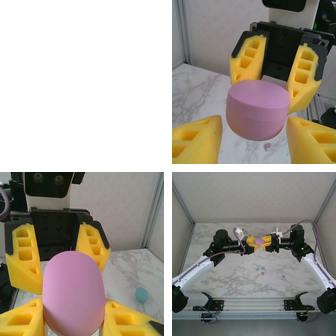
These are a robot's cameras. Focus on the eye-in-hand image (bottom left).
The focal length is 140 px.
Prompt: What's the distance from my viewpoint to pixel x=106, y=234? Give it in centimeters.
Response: 81.5 centimeters

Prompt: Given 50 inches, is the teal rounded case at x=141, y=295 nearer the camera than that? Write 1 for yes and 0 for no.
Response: 1

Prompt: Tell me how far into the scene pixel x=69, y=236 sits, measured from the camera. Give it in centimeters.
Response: 17.4 centimeters

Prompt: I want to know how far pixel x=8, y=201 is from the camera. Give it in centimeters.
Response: 19.8 centimeters

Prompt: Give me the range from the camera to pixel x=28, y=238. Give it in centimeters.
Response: 11.6 centimeters

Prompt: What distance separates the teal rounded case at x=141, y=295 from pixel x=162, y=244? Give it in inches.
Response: 15.0 inches

